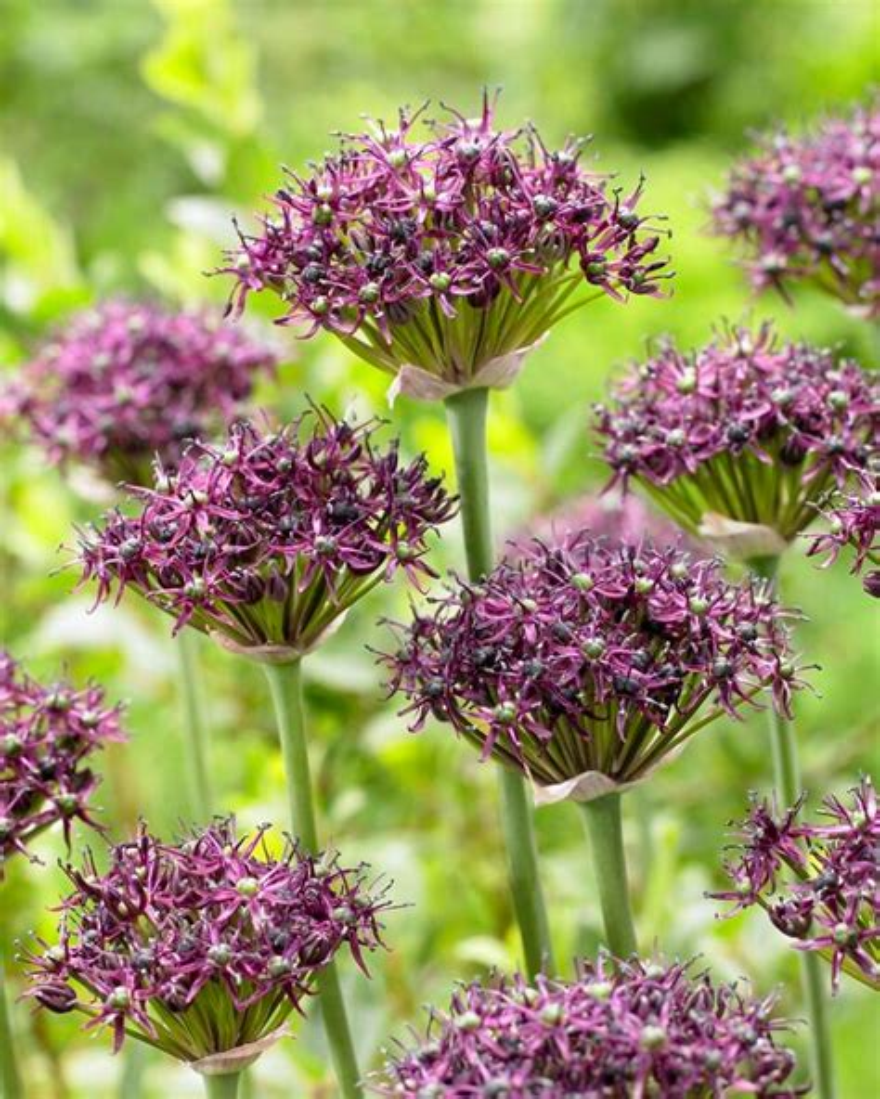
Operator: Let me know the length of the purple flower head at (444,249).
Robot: ~6.4 centimetres
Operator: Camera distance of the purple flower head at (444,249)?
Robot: ~40.9 centimetres
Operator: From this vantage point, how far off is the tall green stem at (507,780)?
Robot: ~43.8 centimetres
